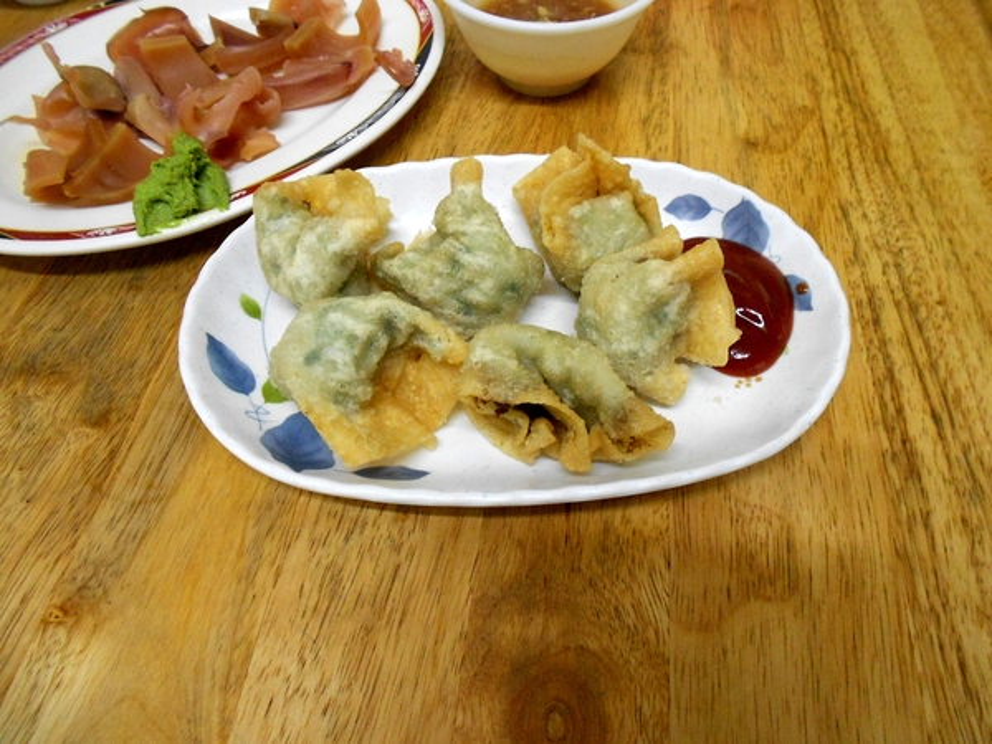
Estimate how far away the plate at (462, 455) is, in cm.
29.5
